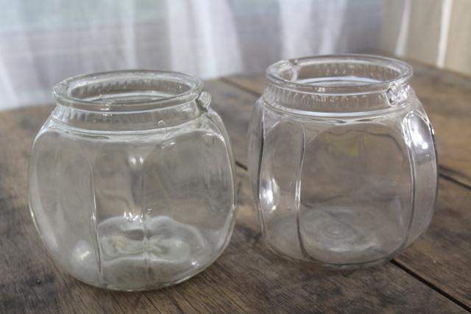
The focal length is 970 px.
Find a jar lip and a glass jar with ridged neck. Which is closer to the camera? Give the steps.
Jar lip: at (130, 75), depth ≈ 78.2 cm
Glass jar with ridged neck: at (133, 179), depth ≈ 70.8 cm
Depths: 70.8 < 78.2
Answer: glass jar with ridged neck
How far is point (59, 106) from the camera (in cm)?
73.1
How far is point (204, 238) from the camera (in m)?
0.746
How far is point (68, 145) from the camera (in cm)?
71.8
